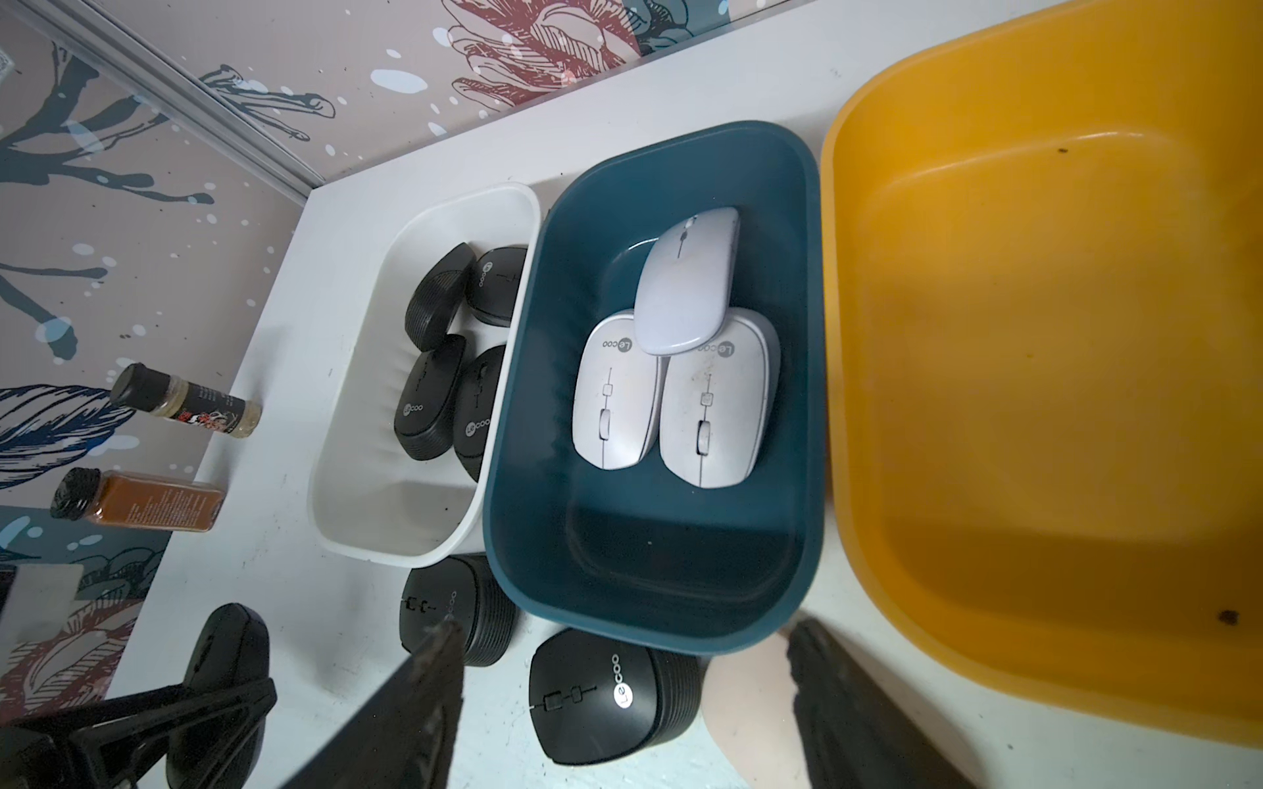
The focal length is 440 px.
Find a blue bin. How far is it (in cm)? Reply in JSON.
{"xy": [638, 557], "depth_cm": 25.3}
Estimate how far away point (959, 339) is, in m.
0.22
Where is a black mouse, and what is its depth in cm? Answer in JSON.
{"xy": [427, 398], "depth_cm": 33.3}
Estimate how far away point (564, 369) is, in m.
0.29
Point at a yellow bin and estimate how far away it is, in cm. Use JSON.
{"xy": [1041, 171], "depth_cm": 22.6}
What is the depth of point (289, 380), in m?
0.49
